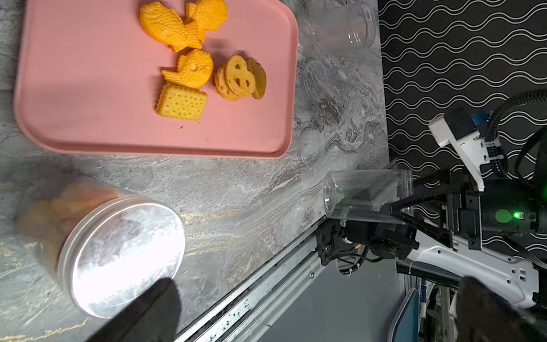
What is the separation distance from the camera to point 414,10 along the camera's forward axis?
64.5 centimetres

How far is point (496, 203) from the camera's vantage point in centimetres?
30.2

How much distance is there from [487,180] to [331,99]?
0.992 feet

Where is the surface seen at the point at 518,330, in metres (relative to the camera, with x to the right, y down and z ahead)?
(0.058, 0.035, 0.064)

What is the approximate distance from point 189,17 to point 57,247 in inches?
9.18

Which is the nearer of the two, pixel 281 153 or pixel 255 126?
pixel 255 126

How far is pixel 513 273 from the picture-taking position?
38.4 centimetres

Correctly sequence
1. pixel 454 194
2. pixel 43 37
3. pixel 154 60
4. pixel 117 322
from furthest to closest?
1. pixel 454 194
2. pixel 154 60
3. pixel 43 37
4. pixel 117 322

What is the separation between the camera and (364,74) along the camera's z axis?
62.8 cm

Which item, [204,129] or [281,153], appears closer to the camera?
[204,129]

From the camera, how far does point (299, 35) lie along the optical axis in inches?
18.14

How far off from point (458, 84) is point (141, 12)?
0.666 m

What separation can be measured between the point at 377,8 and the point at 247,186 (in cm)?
54.9

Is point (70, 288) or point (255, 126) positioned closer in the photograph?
point (70, 288)

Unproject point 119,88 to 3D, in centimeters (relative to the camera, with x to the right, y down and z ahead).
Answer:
(-14.1, -7.5, 29.1)

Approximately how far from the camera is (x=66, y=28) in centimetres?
25.9

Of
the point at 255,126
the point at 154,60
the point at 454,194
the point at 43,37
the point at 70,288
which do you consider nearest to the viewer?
the point at 70,288

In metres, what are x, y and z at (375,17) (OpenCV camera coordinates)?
(0.252, -0.355, 0.644)

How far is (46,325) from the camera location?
0.285 m

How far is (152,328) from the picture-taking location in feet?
0.301

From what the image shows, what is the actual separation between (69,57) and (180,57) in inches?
3.64

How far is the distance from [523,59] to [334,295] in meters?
0.611

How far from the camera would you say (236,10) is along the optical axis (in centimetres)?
36.8
